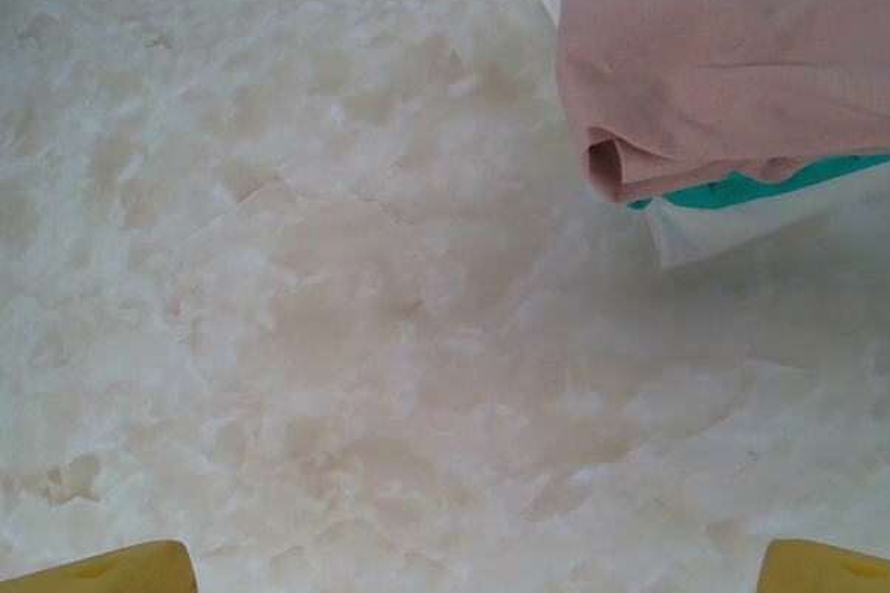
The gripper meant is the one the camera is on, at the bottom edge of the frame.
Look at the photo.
[request] how much do we shift the wrist sideways to center the fingers on the pink t-shirt at (739, 79)
[reply] right 8.1 cm
[request] Please tell me the depth of the pink t-shirt at (739, 79) as seen from the camera.
[reply] 17.5 cm
[request] In the wrist image, what vertical offset does the pink t-shirt at (739, 79) have from the end effector's pointing axis?
[reply] up 7.1 cm
